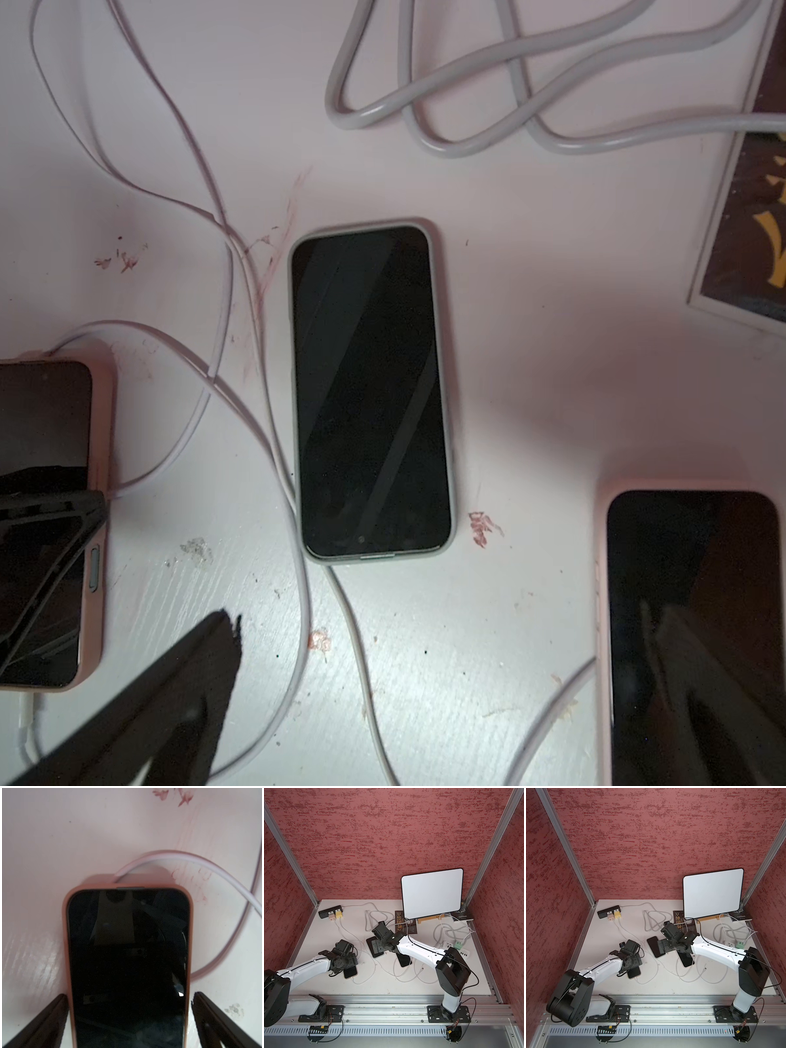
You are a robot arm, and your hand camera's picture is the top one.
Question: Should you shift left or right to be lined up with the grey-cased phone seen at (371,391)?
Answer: left

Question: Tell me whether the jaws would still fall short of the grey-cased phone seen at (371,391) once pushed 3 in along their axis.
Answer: yes

